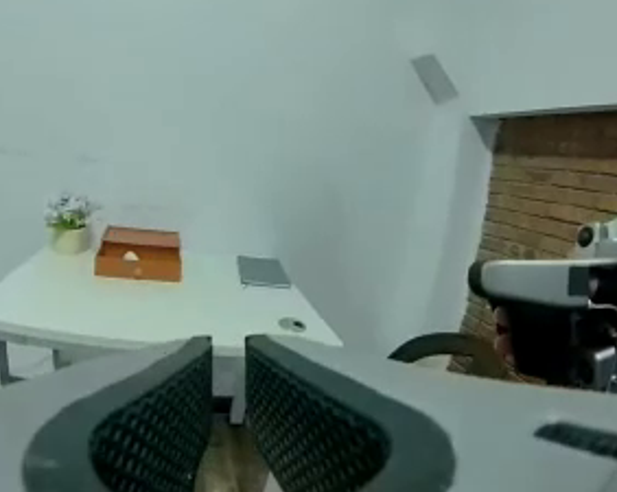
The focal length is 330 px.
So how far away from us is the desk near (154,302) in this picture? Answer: ~29.6 in
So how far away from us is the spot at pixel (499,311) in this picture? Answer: ~10.1 in
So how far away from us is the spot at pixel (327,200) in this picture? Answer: ~52.5 in
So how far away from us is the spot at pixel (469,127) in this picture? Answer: ~52.8 in
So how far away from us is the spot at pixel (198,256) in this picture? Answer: ~44.7 in
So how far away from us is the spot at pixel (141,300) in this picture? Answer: ~29.2 in
